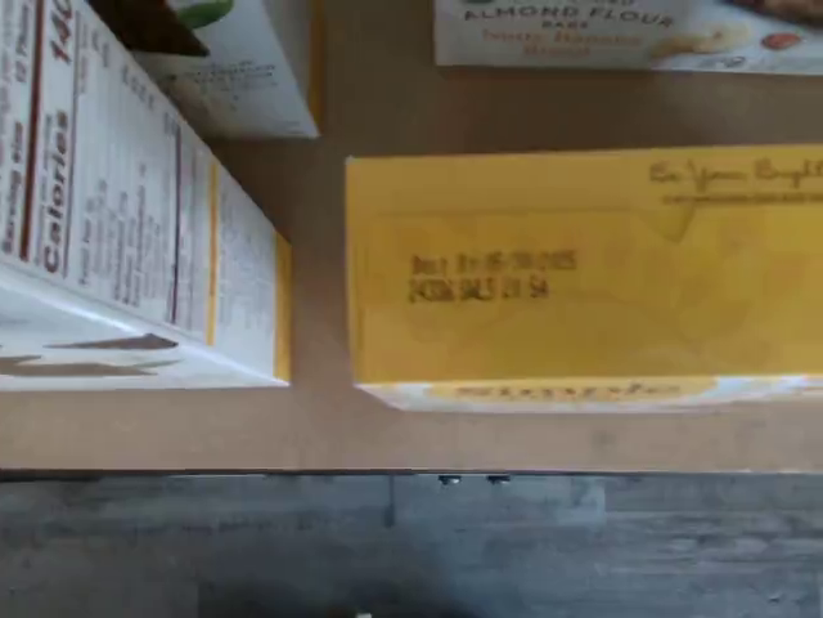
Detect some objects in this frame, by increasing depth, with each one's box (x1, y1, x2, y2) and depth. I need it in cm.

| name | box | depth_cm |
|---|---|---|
| white food box | [0, 0, 291, 390] | 14.3 |
| yellow box | [347, 145, 823, 412] | 14.5 |
| white food box | [135, 0, 321, 139] | 24.7 |
| white food box | [435, 0, 823, 75] | 26.7 |

